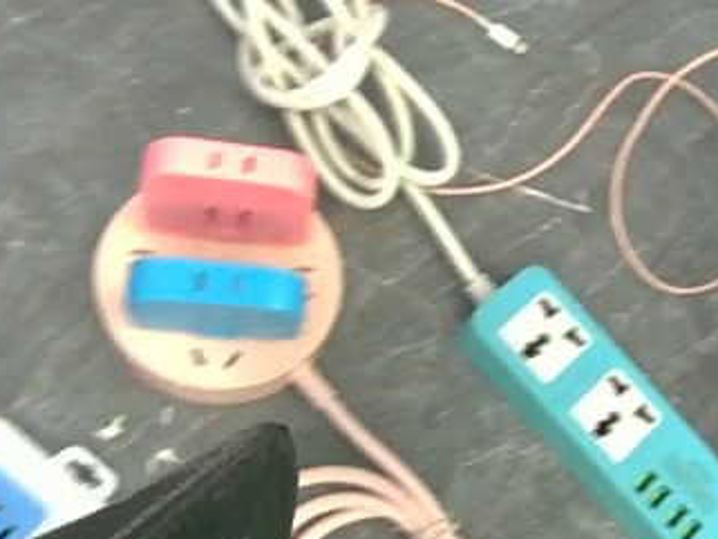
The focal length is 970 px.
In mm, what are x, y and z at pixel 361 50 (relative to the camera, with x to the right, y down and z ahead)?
(3, -100, 459)

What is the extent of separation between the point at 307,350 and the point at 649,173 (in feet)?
0.726

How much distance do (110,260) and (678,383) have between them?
275mm

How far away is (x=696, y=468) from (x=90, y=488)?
10.41 inches

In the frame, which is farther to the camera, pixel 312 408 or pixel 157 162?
pixel 312 408

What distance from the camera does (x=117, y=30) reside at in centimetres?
50.2

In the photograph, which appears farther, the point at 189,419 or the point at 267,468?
the point at 189,419

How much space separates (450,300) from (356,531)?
0.391ft

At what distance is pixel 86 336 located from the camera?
0.449m

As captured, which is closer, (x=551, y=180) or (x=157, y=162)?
(x=157, y=162)

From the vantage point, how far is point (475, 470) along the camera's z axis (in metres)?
0.450

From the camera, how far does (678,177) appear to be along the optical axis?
523 millimetres

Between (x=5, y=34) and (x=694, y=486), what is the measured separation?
14.98 inches

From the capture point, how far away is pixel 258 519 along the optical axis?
0.136 meters

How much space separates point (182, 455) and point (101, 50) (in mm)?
197

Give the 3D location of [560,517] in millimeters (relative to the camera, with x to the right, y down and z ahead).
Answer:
(95, 118, 447)

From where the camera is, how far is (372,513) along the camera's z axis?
1.403 ft

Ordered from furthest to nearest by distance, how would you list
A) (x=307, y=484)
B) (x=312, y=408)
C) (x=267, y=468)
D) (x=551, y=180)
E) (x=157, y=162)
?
(x=551, y=180) > (x=312, y=408) > (x=307, y=484) > (x=157, y=162) > (x=267, y=468)

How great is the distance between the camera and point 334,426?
1.472 ft

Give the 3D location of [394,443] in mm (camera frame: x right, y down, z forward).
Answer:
(17, 80, 449)

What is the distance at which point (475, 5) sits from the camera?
0.541m

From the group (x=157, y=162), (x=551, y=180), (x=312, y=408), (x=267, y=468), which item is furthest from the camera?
(x=551, y=180)

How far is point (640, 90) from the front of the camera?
0.539 metres
